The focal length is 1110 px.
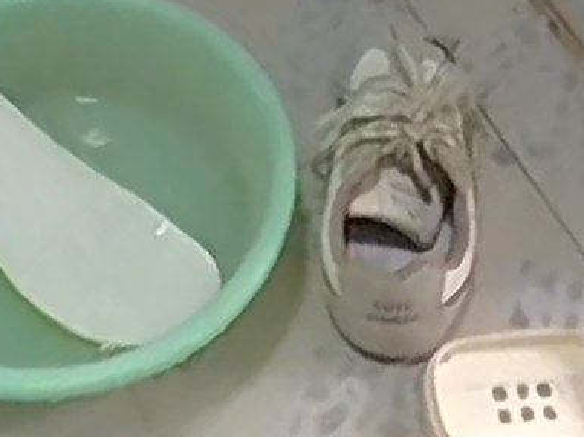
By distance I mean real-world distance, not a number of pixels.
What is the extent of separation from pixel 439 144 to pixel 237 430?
0.675 feet

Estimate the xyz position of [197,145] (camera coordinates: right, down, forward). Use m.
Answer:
(-0.056, -0.044, 0.669)

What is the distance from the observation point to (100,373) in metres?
0.57

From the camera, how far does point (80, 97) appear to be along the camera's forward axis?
0.66 meters

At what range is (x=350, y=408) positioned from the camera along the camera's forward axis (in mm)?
665

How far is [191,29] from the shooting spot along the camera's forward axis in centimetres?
64.9

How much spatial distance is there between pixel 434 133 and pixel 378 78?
0.273 feet

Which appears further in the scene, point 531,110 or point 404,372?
point 531,110

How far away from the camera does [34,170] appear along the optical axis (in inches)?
25.65

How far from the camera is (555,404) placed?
0.67m

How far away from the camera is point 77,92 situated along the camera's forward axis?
0.66 metres

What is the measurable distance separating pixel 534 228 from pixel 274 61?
0.705 ft

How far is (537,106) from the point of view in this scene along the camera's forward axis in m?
0.78

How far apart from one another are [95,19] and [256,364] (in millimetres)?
226

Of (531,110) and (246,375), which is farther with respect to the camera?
(531,110)

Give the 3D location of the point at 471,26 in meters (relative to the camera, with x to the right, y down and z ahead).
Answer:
(0.132, -0.141, 0.810)

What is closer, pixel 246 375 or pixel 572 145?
pixel 246 375

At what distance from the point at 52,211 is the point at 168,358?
13.1 centimetres

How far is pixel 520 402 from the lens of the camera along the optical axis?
0.67 meters

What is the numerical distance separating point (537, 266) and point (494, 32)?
19.3 centimetres

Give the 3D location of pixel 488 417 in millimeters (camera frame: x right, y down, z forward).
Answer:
(116, 117, 661)
